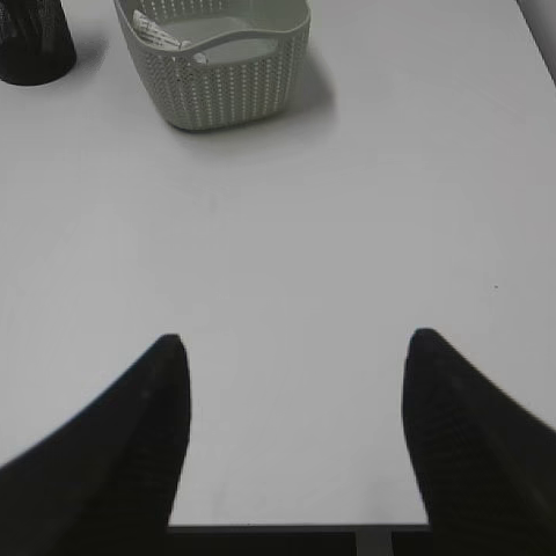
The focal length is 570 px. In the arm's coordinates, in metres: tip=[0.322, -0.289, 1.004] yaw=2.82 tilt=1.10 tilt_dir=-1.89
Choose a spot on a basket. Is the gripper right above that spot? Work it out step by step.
Basket: pixel (218, 57)
Spot straight below the gripper: below the image
Offset right in the image ≈ -0.061 m
Offset up in the image ≈ 0.358 m
Image right, in the arm's axes = (cos(yaw), sin(yaw)) = (cos(2.82), sin(2.82)) = (-0.949, 0.316)
Image up, in the arm's axes = (-sin(yaw), cos(yaw)) = (-0.316, -0.949)
Move = offset right × image right + offset up × image up = -0.061 × (-0.949, 0.316) + 0.358 × (-0.316, -0.949) = (-0.055, -0.359) m
Target = tip + move = (0.322, -0.289) + (-0.055, -0.359) = (0.267, -0.648) m
Length of the move = √((-0.055)² + (-0.359)²) = 0.363 m
Lined up (within 0.02 m)? 0.363 ≥ 0.02, so no
